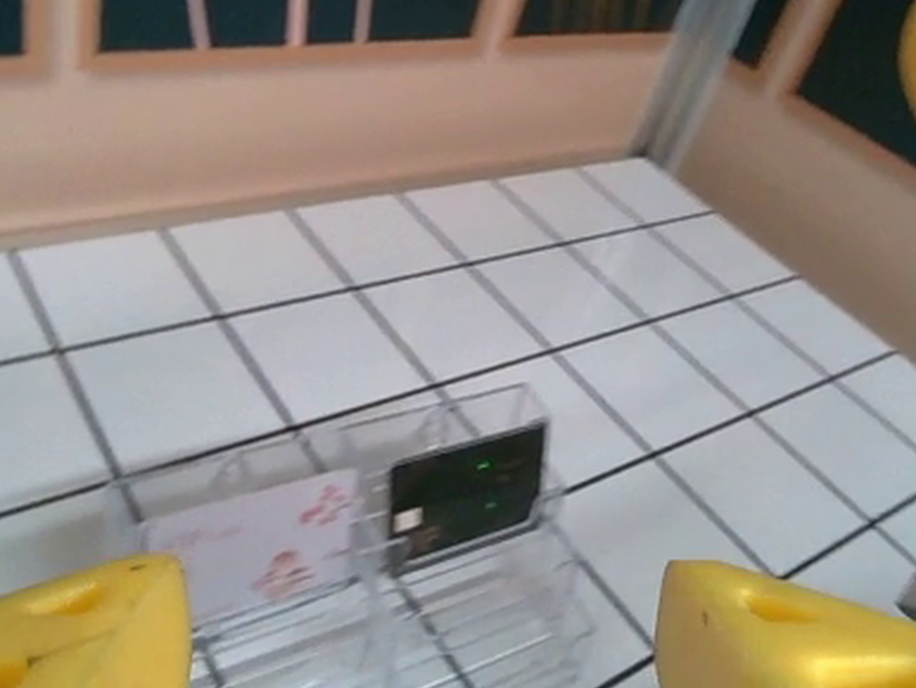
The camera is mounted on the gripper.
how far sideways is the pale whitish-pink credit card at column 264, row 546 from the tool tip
left 0.061 meters
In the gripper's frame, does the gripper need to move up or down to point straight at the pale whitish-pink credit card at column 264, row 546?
down
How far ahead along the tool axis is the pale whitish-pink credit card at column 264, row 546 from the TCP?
about 0.213 meters
